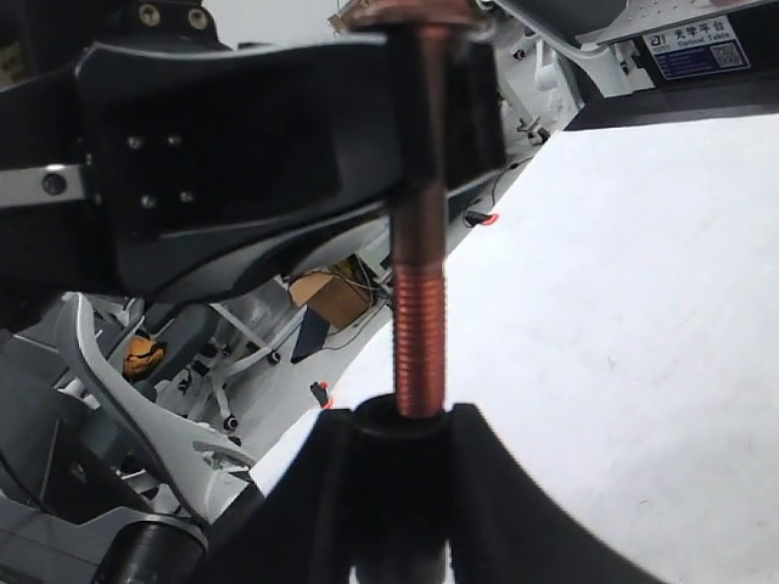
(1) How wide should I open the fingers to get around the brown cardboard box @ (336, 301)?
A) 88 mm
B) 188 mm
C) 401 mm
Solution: B
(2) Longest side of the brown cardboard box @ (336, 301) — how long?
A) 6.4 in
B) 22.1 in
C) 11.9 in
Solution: C
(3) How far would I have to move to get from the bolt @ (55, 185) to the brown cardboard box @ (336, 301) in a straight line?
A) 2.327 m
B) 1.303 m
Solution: A
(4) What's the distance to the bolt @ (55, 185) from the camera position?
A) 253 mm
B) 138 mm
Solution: B
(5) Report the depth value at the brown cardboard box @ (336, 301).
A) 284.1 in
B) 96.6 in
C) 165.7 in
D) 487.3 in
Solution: B
